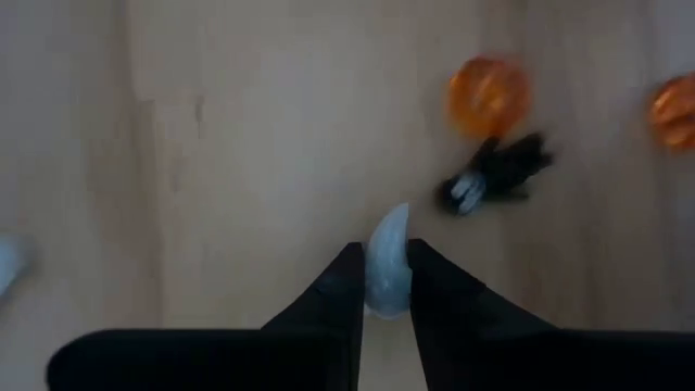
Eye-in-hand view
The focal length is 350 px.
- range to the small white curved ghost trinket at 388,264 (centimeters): 9.4
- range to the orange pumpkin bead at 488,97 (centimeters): 10.0
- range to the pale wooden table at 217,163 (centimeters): 11.1
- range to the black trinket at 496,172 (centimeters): 10.0
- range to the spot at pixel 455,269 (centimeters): 8.6
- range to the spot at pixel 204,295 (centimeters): 11.1
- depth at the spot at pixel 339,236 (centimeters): 10.9
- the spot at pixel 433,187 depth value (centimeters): 10.8
